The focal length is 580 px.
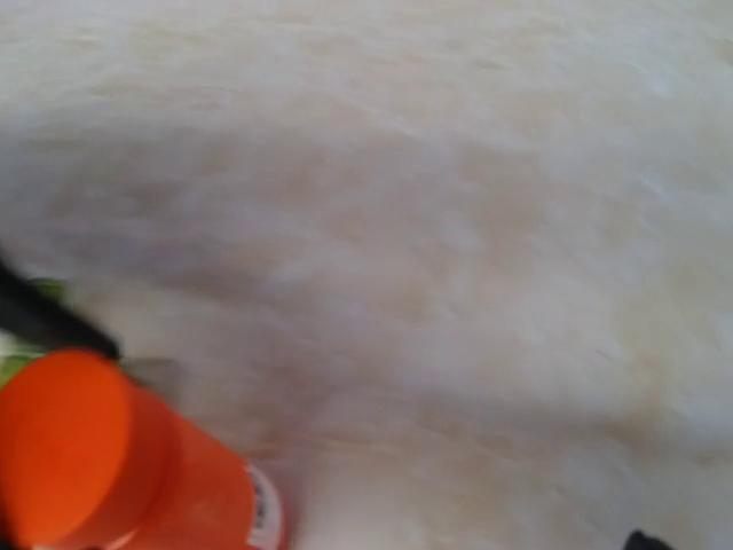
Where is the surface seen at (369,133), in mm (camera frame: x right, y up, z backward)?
(4, 76, -307)

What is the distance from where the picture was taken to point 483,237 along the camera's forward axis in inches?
10.24

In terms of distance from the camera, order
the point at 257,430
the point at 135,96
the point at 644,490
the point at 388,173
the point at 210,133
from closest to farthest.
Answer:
the point at 644,490
the point at 257,430
the point at 388,173
the point at 210,133
the point at 135,96

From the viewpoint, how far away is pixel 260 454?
9.29 inches

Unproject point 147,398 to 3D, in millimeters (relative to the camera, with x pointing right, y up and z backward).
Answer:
(-54, -31, -142)

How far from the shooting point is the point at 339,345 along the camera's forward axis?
25.2 centimetres

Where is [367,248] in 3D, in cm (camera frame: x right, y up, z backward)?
(0.3, 1.3, -27.2)

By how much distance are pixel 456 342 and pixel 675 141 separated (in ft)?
0.49

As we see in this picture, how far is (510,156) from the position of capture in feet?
0.91

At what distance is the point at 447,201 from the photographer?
0.27 meters

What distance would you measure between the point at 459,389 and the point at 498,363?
19 mm

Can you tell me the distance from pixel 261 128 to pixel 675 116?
0.22 metres

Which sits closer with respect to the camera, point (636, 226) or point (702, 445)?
point (702, 445)

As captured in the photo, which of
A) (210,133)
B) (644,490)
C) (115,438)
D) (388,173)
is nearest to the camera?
(115,438)

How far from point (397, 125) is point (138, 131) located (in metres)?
0.17

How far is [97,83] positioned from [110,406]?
1.141 feet

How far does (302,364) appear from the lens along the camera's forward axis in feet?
0.82

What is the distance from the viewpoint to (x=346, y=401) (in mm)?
238

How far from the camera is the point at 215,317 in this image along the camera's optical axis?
0.27 metres

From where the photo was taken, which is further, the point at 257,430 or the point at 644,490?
the point at 257,430

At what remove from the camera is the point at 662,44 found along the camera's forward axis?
292 mm

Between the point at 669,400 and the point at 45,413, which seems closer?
the point at 45,413

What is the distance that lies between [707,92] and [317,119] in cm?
21.1
